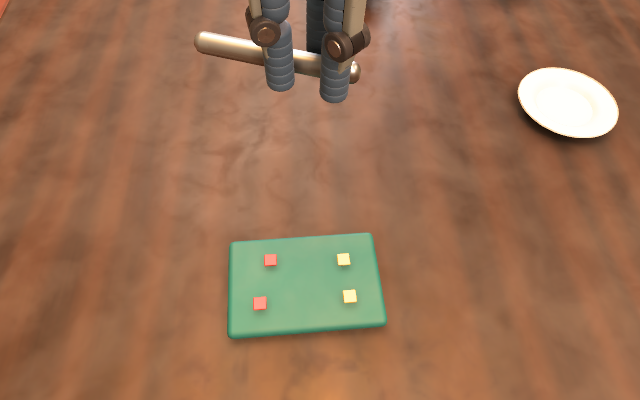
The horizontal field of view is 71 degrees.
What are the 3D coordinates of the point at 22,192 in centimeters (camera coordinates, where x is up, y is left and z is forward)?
(0.7, 26.5, 40.0)

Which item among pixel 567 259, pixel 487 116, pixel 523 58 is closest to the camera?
pixel 567 259

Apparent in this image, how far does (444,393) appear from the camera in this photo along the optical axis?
1.039 feet

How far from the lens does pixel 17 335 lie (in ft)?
1.088

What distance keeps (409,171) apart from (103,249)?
27.7 cm

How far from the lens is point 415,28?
1.776ft

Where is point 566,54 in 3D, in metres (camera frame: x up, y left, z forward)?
(0.169, -0.286, 0.521)

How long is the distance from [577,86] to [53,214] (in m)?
0.530

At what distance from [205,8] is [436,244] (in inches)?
15.83

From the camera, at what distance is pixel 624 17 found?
0.563 metres

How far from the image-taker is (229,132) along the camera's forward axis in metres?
0.444

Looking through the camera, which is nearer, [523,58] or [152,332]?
[152,332]

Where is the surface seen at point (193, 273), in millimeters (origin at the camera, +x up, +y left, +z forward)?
(-59, 102, 362)

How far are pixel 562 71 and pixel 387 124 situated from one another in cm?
20.7

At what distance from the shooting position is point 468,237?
1.266 ft

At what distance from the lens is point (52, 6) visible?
548 mm

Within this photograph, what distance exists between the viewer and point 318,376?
1.053 ft

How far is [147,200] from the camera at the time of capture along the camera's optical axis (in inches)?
15.70

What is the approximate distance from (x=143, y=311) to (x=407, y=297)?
0.204 m

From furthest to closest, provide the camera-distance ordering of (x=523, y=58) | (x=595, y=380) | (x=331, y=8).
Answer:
(x=523, y=58) > (x=595, y=380) > (x=331, y=8)

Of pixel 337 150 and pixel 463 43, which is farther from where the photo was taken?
pixel 463 43

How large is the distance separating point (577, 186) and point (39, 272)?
1.550ft

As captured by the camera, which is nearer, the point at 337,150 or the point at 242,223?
the point at 242,223
